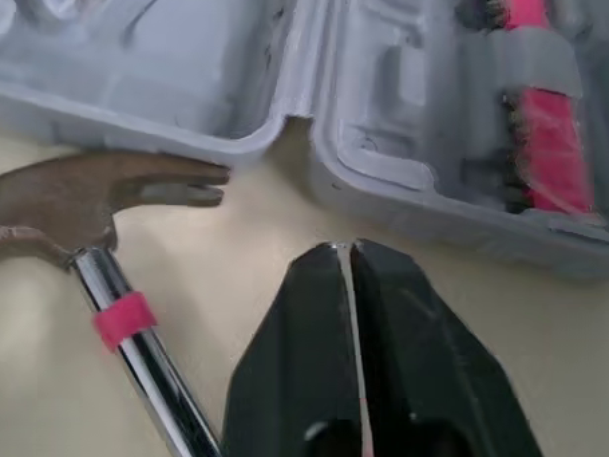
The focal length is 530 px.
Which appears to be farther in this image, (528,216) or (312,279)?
(528,216)

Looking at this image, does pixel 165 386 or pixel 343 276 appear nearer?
pixel 343 276

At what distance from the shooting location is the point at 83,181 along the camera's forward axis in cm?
12.2

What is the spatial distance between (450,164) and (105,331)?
0.100m

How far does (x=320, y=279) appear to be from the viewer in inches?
3.18

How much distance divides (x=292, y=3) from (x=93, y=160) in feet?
0.255

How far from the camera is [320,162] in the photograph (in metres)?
0.133

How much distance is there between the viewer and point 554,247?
14.2 cm

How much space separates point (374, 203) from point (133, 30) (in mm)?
88

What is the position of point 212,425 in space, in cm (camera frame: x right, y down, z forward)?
(-1.9, 4.0, 10.9)

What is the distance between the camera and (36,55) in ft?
0.461

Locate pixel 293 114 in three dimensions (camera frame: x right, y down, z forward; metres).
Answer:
(-0.003, -0.030, 0.139)

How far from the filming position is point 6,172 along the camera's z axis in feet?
0.398

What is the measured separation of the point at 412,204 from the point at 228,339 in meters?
0.057

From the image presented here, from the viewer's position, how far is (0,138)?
0.127 metres

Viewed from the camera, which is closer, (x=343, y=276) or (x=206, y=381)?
(x=343, y=276)

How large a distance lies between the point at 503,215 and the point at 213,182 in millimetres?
77

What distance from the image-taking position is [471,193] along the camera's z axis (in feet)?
0.477

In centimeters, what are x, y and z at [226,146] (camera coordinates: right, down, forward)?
(-1.9, -2.0, 12.7)

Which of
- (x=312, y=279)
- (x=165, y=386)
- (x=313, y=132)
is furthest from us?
(x=313, y=132)

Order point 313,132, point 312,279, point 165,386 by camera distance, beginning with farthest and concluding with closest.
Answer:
1. point 313,132
2. point 165,386
3. point 312,279

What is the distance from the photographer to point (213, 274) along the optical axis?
12.4cm
